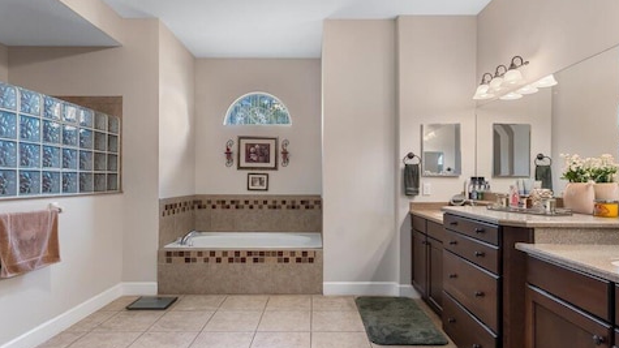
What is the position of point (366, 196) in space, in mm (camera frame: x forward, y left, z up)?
(3408, -570, -221)

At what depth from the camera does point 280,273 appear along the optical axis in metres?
3.41

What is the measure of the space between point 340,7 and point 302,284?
264cm

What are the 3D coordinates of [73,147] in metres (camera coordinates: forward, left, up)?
(2.88, 1.89, 0.21)

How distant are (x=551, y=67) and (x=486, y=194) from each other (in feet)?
3.87

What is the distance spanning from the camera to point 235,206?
14.7 ft

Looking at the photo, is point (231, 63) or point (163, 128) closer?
point (163, 128)

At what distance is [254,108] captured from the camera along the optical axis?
4.60 m

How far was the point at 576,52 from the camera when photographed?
2133 mm

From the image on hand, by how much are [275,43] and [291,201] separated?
1.90m

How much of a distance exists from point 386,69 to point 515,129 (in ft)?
4.34

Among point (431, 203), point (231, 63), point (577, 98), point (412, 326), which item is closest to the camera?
point (577, 98)

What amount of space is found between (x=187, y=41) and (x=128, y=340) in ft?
10.0

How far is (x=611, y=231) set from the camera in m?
1.52

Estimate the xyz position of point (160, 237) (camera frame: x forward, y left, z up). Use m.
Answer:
(3.47, 1.46, -0.63)

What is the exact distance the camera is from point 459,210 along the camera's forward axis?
2.18 m

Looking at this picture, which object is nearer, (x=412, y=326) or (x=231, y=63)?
(x=412, y=326)

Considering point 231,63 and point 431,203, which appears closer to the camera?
point 431,203

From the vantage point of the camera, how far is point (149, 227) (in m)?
3.42

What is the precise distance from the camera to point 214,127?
4540 mm

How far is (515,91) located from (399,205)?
4.47ft

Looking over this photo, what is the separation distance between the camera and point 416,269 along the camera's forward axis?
3.19 meters

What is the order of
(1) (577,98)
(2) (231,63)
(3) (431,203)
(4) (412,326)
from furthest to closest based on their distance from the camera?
1. (2) (231,63)
2. (3) (431,203)
3. (4) (412,326)
4. (1) (577,98)
